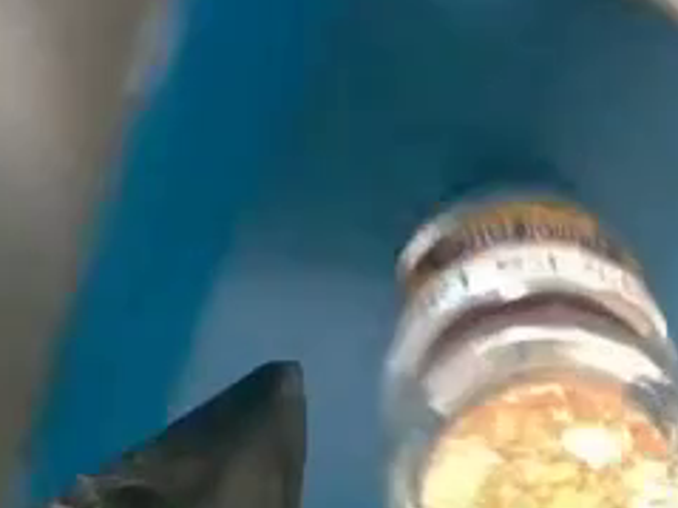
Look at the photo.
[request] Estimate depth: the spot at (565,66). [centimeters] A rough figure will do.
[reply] About 14 centimeters from the camera.
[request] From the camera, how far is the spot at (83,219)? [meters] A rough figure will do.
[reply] Its depth is about 0.17 meters.
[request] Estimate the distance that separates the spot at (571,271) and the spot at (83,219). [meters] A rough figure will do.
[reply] Approximately 0.09 meters.
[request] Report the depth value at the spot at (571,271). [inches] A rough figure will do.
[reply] Its depth is about 5 inches.
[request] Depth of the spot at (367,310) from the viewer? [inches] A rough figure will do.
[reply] Depth: 6 inches.
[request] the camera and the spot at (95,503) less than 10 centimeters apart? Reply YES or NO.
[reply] YES
